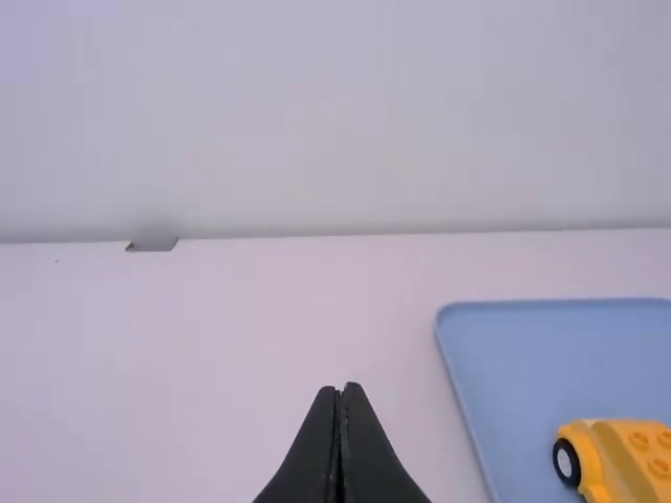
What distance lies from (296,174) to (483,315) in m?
0.30

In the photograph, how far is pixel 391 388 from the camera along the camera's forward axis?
34.6 centimetres

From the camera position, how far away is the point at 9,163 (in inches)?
21.39

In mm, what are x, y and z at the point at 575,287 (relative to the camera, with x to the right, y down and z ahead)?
(273, 36, 467)

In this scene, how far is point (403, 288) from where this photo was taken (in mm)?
470

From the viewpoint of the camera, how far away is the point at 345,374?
14.13 inches

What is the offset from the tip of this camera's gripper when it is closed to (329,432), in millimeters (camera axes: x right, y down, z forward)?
(-2, -5, -25)

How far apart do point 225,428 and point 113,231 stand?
409mm

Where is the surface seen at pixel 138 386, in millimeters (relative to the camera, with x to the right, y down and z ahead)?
(-170, 111, 350)

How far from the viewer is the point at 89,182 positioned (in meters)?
0.56

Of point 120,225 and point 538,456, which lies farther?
point 120,225

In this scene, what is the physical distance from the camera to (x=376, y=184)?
571 mm

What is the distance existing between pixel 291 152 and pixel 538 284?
13.60 inches

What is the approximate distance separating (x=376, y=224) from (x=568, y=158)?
276mm

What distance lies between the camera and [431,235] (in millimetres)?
583

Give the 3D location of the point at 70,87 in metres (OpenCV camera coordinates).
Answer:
(-0.325, -0.206, 0.496)

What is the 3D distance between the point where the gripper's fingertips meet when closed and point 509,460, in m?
0.25

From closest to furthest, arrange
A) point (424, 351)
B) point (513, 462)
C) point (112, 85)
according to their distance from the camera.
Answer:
point (513, 462) → point (424, 351) → point (112, 85)

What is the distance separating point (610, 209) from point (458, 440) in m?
0.48

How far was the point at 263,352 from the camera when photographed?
38.3 centimetres

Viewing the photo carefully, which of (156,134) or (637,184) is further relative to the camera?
(637,184)

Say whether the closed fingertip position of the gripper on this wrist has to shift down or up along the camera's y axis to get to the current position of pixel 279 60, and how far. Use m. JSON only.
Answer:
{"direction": "up", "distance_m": 0.268}

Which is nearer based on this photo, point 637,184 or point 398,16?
point 398,16

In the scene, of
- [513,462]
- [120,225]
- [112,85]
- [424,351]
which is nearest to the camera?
[513,462]

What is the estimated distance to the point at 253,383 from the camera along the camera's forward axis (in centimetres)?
35.2

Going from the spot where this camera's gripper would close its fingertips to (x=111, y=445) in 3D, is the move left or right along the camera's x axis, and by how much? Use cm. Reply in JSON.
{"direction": "left", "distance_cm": 16.7}

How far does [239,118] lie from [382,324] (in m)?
0.31
